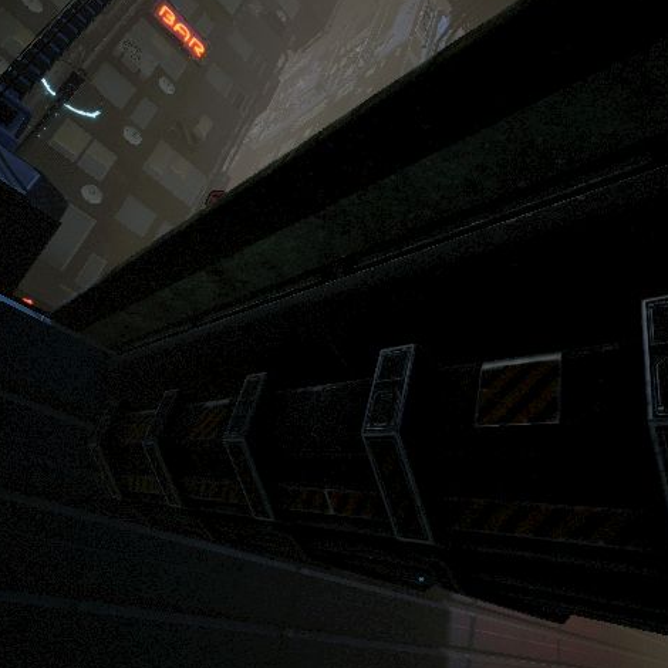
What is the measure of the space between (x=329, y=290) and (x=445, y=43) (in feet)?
85.9

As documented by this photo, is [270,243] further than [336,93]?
No

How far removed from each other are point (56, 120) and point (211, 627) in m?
16.3

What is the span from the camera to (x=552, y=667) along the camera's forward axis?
44.2 ft

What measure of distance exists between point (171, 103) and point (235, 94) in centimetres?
542

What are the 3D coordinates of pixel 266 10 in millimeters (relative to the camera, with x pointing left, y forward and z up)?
(3541, 26274, 17636)

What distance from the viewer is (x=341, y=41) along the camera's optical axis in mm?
43399

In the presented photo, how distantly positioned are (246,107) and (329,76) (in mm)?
22828

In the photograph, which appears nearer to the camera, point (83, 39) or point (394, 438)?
point (394, 438)

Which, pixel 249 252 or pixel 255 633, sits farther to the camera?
pixel 255 633

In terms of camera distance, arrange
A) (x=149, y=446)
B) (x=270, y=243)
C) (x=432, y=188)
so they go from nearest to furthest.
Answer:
(x=432, y=188)
(x=270, y=243)
(x=149, y=446)

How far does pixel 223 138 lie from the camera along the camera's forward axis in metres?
22.6

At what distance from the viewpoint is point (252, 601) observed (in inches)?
266

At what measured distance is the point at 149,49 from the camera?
751 inches

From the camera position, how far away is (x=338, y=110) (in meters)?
37.9

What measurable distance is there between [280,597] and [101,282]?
215 inches

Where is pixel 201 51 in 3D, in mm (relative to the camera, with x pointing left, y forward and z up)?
(5526, 20534, 11933)

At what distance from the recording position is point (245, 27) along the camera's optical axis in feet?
81.6

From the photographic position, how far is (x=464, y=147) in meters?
2.39

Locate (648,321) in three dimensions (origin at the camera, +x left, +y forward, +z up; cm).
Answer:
(-121, 165, 4)

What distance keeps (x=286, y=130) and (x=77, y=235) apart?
31582mm

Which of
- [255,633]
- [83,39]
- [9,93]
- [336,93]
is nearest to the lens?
[255,633]

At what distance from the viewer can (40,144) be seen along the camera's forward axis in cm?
1512
